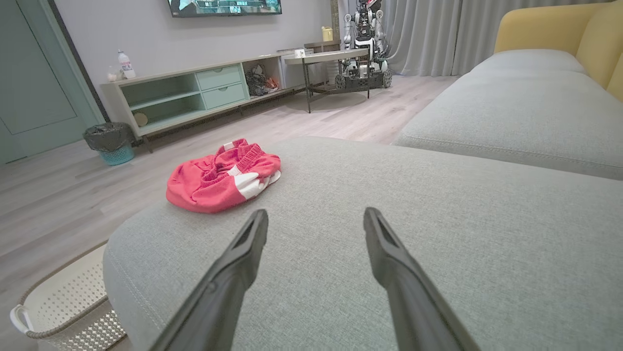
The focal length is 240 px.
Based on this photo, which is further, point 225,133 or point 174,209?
point 225,133

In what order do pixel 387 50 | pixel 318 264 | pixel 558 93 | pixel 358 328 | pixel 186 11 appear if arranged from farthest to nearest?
pixel 387 50 → pixel 186 11 → pixel 558 93 → pixel 318 264 → pixel 358 328

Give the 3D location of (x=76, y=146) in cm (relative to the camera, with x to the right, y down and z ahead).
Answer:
(-227.7, -47.4, 223.4)

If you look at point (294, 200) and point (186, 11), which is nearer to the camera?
point (294, 200)

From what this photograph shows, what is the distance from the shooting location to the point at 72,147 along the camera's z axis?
221.7 cm

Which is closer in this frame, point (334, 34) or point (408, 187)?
point (408, 187)

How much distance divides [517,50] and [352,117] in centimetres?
147.8

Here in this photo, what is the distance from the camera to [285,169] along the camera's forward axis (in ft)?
1.410

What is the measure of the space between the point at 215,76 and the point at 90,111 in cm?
107.8

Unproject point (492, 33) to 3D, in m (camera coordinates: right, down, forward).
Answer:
(2.149, -1.933, 2.755)

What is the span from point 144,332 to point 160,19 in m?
2.500

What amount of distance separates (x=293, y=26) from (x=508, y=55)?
7.528ft

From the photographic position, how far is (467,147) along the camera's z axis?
0.539m

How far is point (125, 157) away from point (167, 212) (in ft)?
5.789

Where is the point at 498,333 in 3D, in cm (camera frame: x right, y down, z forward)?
(13.1, 9.7, 16.4)

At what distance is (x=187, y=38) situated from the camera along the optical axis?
2071 millimetres

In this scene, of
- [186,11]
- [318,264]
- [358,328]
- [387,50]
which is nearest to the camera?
[358,328]

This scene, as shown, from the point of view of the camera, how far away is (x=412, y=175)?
35.0 centimetres

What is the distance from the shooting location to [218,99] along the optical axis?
2.106 metres

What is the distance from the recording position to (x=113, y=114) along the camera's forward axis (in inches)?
72.79

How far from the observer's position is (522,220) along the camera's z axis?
0.798ft

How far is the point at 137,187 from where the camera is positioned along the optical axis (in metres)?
1.340

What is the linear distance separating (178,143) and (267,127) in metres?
0.738
